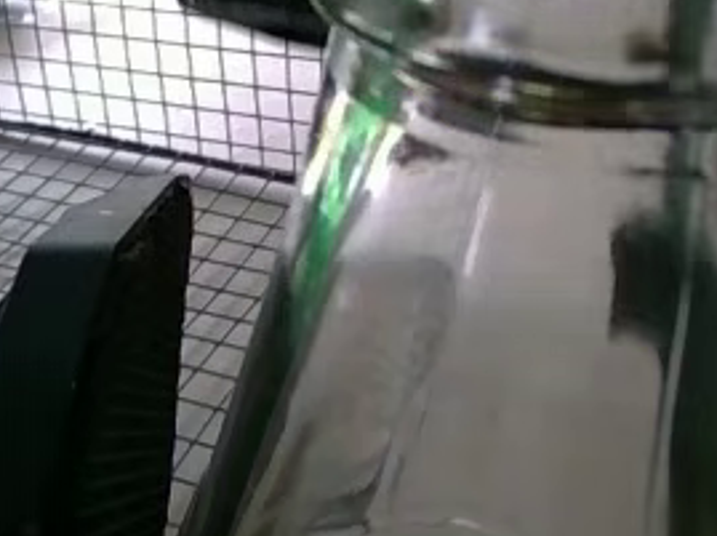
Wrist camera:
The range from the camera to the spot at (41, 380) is 0.067 metres.
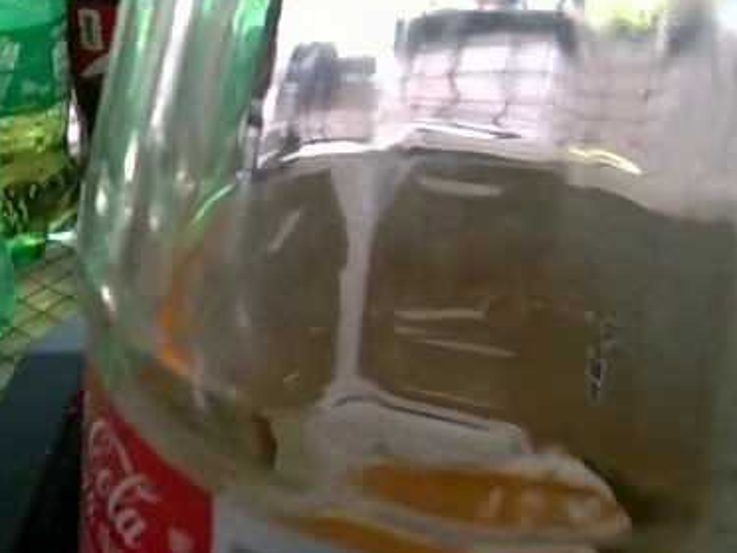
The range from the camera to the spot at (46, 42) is 0.269 metres.
